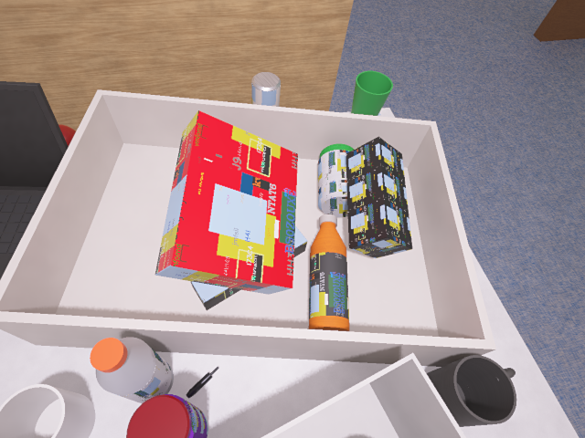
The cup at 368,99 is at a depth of 0.715 m.
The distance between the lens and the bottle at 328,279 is 0.504 m.
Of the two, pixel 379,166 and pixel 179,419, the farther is pixel 379,166.
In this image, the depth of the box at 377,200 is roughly 0.527 m.
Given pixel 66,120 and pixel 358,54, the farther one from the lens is pixel 358,54.
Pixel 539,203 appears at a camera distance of 1.858 m.
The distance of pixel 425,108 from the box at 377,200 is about 1.925 m.
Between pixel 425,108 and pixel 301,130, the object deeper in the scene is pixel 425,108.
